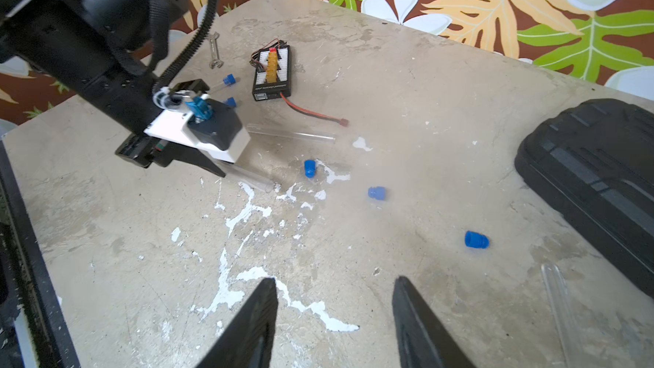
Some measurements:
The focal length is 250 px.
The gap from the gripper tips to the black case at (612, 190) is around 30cm.
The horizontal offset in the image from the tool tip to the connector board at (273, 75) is 11cm left.
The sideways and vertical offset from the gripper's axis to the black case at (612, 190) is 26cm right and 5cm down.
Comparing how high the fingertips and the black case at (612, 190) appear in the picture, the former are lower.
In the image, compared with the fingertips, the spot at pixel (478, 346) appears lower.
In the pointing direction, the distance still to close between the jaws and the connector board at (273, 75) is 41cm.
